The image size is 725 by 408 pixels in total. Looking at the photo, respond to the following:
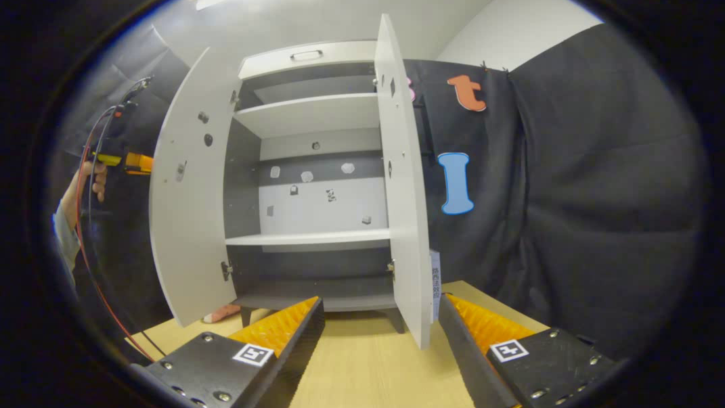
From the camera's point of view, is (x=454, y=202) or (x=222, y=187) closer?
(x=222, y=187)

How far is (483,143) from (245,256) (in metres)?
1.077

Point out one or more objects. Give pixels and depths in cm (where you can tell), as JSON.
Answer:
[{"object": "handle", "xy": [307, 55], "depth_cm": 53.6}, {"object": "wooden table", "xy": [378, 380]}, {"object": "white shoe cabinet", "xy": [314, 183], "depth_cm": 77.9}]

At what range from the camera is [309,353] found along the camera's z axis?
0.320ft

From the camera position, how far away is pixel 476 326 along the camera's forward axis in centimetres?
9.3

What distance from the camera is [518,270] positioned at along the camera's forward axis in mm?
826

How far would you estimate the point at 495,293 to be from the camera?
0.849 metres

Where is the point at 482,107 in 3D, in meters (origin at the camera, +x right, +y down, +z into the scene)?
(0.571, -0.538, 0.835)

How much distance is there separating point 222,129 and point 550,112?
4.114 feet

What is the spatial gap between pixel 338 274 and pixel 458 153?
73.3 cm

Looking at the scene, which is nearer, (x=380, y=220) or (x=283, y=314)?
(x=283, y=314)

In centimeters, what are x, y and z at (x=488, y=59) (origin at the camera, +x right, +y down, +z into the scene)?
(85.2, -118.3, 100.1)

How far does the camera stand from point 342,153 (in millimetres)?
787

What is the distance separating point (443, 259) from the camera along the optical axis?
2.758 ft

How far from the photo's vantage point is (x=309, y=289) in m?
0.656

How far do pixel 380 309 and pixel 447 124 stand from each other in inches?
33.19

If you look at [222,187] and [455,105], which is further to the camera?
[455,105]

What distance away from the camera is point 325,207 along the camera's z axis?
0.777 meters
